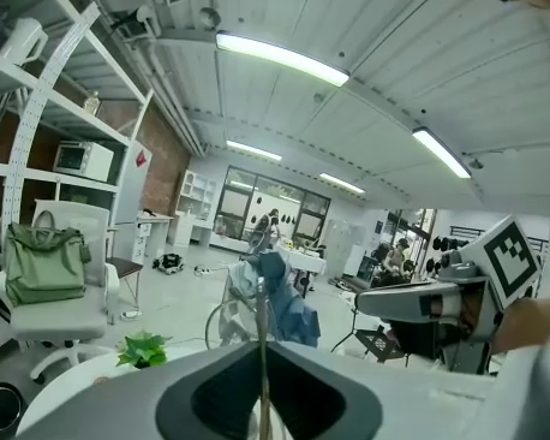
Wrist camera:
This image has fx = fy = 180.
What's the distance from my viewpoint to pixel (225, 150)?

4.309 m

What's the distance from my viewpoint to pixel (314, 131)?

3.084 m

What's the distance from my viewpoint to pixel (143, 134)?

2.307 m

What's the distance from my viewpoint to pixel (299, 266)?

2.634 m

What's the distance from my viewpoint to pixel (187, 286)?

2.000 m

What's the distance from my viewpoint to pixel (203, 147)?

4.281 m

